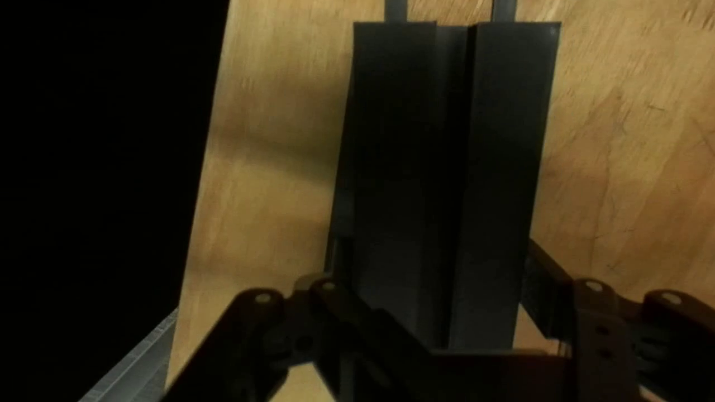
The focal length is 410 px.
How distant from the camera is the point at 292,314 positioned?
4.54 inches

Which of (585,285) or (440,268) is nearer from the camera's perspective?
(585,285)

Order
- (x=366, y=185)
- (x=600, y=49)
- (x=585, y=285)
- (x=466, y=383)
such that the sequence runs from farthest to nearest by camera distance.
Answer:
1. (x=600, y=49)
2. (x=366, y=185)
3. (x=585, y=285)
4. (x=466, y=383)

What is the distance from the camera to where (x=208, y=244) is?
0.772ft

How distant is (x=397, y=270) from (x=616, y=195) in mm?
129

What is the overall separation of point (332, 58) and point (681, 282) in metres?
0.22

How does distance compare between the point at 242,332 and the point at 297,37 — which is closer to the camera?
the point at 242,332

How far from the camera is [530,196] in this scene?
145mm

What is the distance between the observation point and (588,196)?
20.8 cm

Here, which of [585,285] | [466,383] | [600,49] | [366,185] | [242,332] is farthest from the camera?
[600,49]

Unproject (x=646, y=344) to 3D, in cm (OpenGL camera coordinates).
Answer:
(7.9, -3.9, -11.3)

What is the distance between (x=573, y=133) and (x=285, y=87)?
0.471 feet

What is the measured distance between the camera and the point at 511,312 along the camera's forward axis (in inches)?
6.30

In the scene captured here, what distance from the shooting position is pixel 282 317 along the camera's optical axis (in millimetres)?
111

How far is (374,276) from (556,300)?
0.210 ft

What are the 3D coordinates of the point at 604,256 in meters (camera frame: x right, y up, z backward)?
(0.129, -0.028, -0.216)

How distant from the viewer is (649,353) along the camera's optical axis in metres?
0.11

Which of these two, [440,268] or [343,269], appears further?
[440,268]

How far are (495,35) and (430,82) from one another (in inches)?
0.94

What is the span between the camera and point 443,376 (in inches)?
3.04

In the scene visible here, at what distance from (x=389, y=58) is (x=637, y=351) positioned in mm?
113

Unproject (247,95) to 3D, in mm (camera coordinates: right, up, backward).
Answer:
(-56, 54, -206)

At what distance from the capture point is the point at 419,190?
14.9 centimetres
